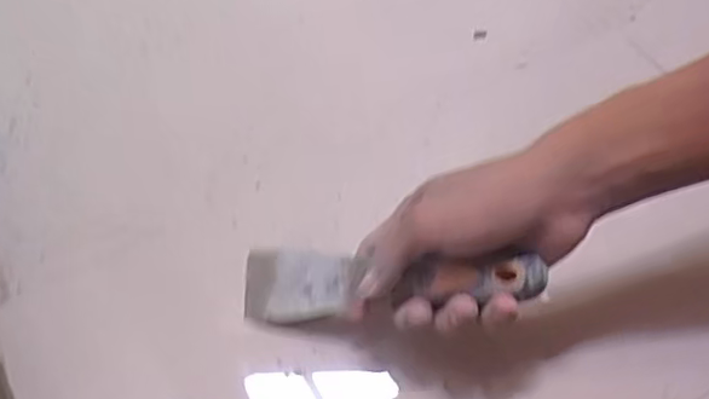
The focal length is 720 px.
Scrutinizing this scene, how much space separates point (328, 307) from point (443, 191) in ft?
0.40

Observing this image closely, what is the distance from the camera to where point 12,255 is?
52.6 centimetres

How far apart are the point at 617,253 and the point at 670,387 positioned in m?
0.10

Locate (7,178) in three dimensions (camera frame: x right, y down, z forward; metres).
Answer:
(-0.277, -0.017, 0.573)

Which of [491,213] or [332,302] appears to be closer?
[491,213]

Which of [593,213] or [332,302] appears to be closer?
[593,213]

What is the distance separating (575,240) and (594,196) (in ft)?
0.09

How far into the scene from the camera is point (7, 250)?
1.727 feet

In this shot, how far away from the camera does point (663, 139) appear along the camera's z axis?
1.204 ft

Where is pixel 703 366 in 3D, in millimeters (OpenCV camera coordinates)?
(224, 107, 459)

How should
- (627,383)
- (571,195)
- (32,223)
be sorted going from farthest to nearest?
(32,223) → (627,383) → (571,195)

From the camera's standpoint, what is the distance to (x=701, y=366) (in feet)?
1.51

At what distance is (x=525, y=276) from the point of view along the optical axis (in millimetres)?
386

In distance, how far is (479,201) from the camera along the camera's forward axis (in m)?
0.38

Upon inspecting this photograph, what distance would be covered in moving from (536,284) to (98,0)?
1.798 feet

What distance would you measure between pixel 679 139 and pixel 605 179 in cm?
4.1

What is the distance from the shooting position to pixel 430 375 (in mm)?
451

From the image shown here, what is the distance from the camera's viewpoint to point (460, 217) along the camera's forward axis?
37.8cm

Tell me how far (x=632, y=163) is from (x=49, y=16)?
60.4cm

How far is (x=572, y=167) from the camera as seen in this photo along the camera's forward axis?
374 millimetres

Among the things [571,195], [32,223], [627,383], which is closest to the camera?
[571,195]

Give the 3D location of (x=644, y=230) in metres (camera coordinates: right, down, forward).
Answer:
(0.205, 0.022, 0.506)

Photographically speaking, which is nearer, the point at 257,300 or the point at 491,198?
the point at 491,198
